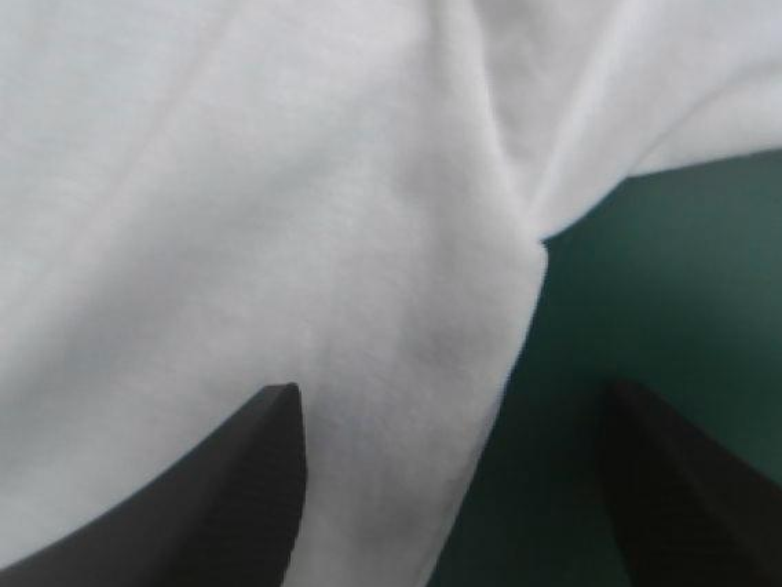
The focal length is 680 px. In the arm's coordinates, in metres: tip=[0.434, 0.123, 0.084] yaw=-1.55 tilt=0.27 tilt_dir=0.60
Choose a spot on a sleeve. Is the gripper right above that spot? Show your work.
Sleeve: at (631, 64)
Going straight down, the gripper lands at: (448, 426)
Error right in the image ≈ 0.028 m
Error up in the image ≈ 0.064 m
Image right, in the arm's axes = (cos(yaw), sin(yaw)) = (cos(-1.55), sin(-1.55)) = (0.021, -1.000)
Image up, in the arm's axes = (-sin(yaw), cos(yaw)) = (1.000, 0.021)
Move = error right × image right + error up × image up = 0.028 × (0.021, -1.000) + 0.064 × (1.000, 0.021) = (0.065, -0.027) m
Goal = tip + move = (0.434, 0.123) + (0.065, -0.027) = (0.499, 0.096) m
Distance to move = √(0.065² + (-0.027)²) = 0.070 m
Lined up (within 0.02 m)? 0.070 ≥ 0.02, so no
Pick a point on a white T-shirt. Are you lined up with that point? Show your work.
White T-shirt: at (285, 167)
Going straight down, the gripper lands at: (448, 426)
Error right in the image ≈ -0.032 m
Error up in the image ≈ 0.047 m
Image right, in the arm's axes = (cos(yaw), sin(yaw)) = (cos(-1.55), sin(-1.55)) = (0.021, -1.000)
Image up, in the arm's axes = (-sin(yaw), cos(yaw)) = (1.000, 0.021)
Move = error right × image right + error up × image up = -0.032 × (0.021, -1.000) + 0.047 × (1.000, 0.021) = (0.046, 0.033) m
Goal = tip + move = (0.434, 0.123) + (0.046, 0.033) = (0.480, 0.156) m
Distance to move = √(0.046² + 0.033²) = 0.057 m
Lined up (within 0.02 m)? 0.057 ≥ 0.02, so no
